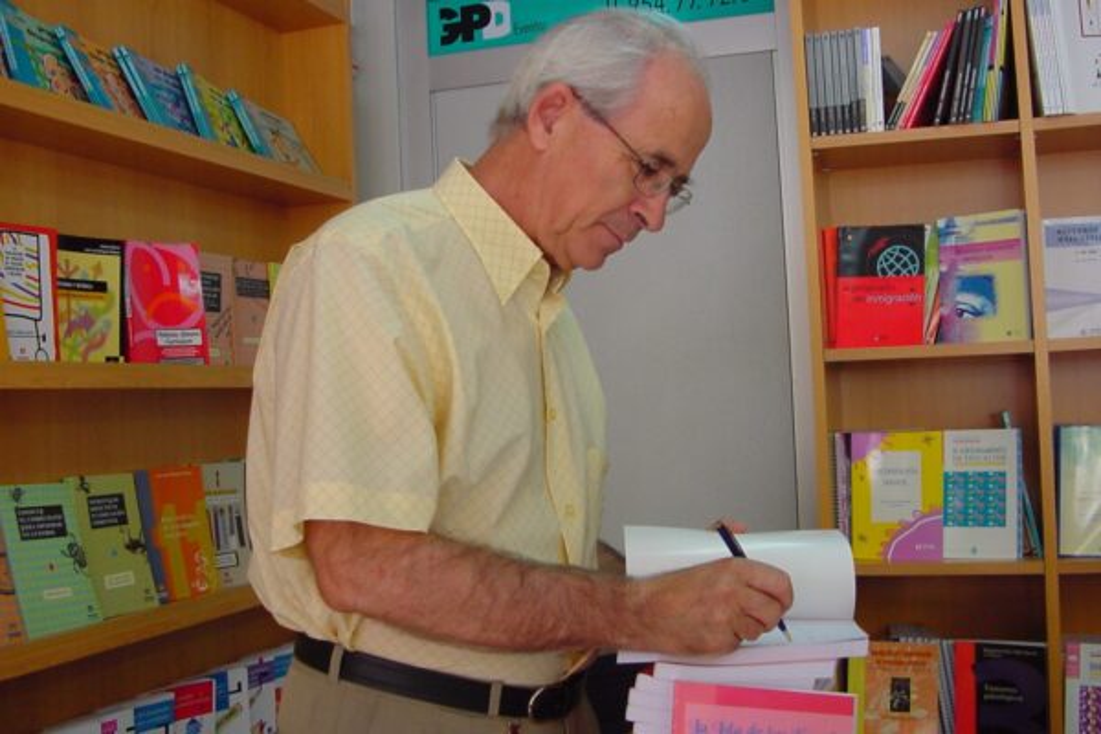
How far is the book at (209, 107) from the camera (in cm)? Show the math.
Opposite edges: (179, 64), (250, 150)
Real span: about 25.9 cm
Span in the image = sqrt((250 - 179)^2 + (150 - 64)^2) = 112 px
Focal length: about 1070 px
Depth = focal length * real span / span in the image = 1070 * 25.9 / 112 = 247.4 cm
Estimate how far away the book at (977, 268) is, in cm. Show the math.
Opposite edges: (983, 213), (983, 342)
Real span: about 30.5 cm
Span in the image = 342 - 213 = 129 px
Depth = focal length * real span / span in the image = 1070 * 30.5 / 129 = 253.0 cm
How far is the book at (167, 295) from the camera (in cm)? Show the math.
Opposite edges: (167, 243), (167, 362)
Real span: about 25.2 cm
Span in the image = 362 - 243 = 119 px
Depth = focal length * real span / span in the image = 1070 * 25.2 / 119 = 226.6 cm
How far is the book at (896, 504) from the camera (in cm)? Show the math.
Opposite edges: (896, 431), (896, 562)
Real span: about 30.6 cm
Span in the image = 562 - 431 = 131 px
Depth = focal length * real span / span in the image = 1070 * 30.6 / 131 = 249.9 cm
